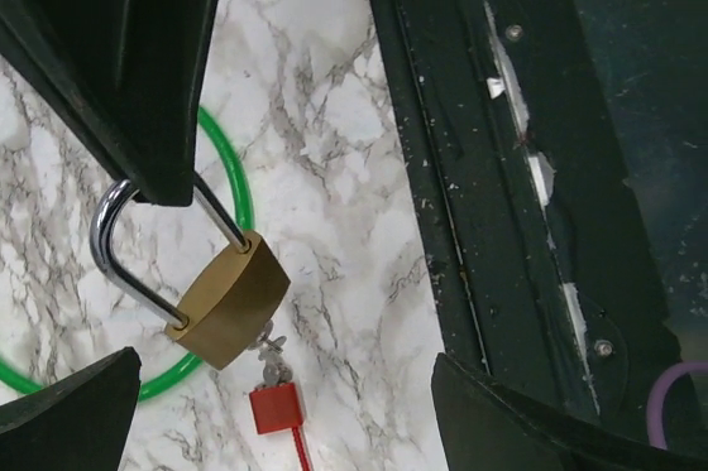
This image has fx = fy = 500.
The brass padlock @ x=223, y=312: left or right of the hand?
Left for the brass padlock @ x=223, y=312.

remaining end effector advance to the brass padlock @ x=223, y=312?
Something like 45 millimeters.

